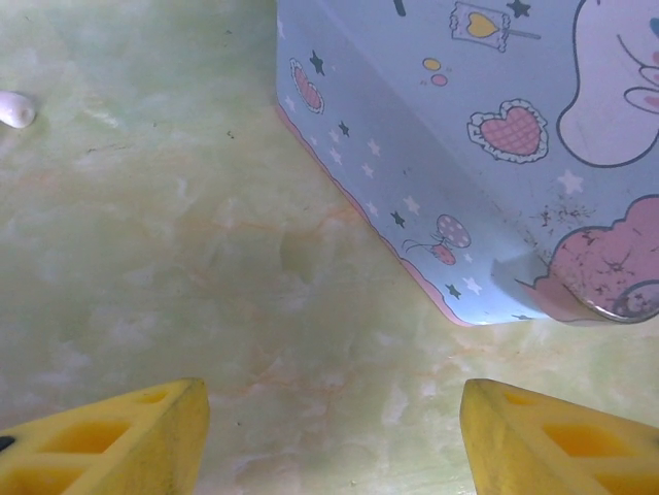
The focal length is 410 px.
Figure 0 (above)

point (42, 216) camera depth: 14.4 centimeters.
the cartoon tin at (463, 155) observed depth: 8.7 centimeters.
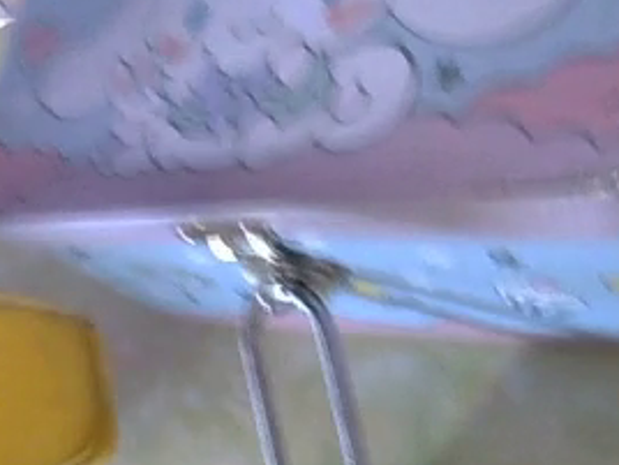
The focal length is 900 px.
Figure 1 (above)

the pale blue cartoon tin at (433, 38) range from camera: 14.9 centimeters.
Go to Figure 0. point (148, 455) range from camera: 6.4 centimeters.
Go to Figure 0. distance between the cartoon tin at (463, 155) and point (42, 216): 14.4 centimeters.
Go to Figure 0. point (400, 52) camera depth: 9.1 centimeters.
